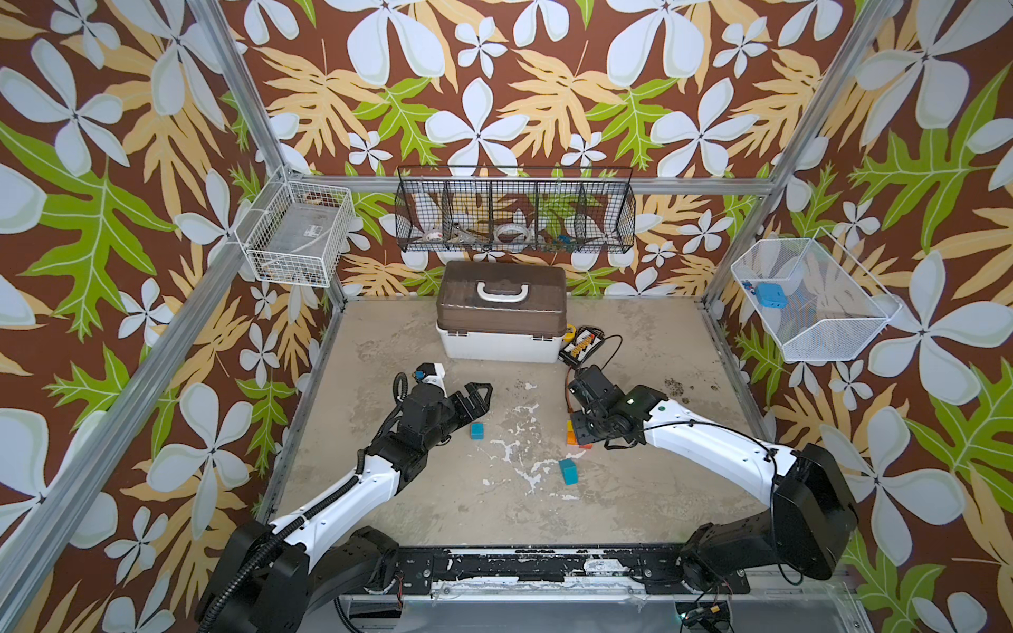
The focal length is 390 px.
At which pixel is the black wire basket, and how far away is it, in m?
(447, 208), 0.980 m
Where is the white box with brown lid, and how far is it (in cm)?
(485, 310), 90.8 cm
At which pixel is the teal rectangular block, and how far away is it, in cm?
(569, 470), 88.3 cm
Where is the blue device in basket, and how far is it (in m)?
(770, 295), 0.874 m
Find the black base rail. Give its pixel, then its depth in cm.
(615, 570), 76.6 cm
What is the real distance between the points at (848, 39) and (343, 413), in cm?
132.8
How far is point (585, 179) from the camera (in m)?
0.948
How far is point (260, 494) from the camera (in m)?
0.877
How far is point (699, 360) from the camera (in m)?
1.092
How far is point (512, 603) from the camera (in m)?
0.736
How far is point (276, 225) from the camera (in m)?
0.875
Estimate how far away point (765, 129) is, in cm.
87.0
